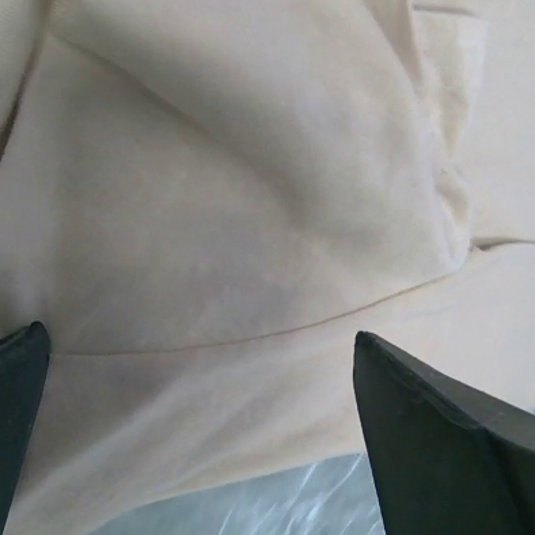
How far forward must the end effector still travel before its fingertips come level with the tan cloth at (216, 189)? Round it.
Approx. 4 centimeters.
Sighting down the gripper, is the tan cloth within 3 centimeters of that line? True or false?
True.
